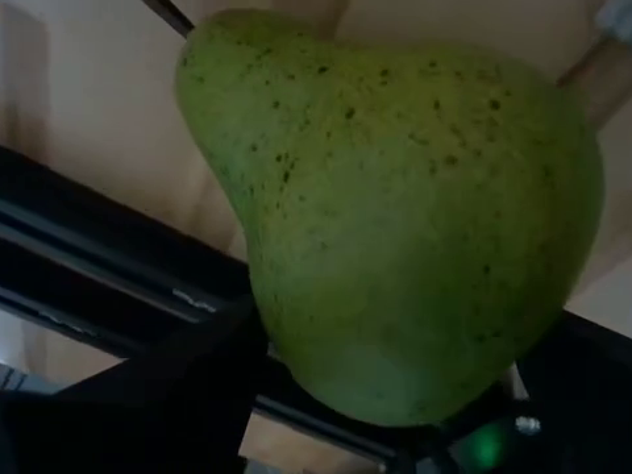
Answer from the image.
camera image wise should i go up or down to be aiming at the green pear at (x=403, y=158)
up
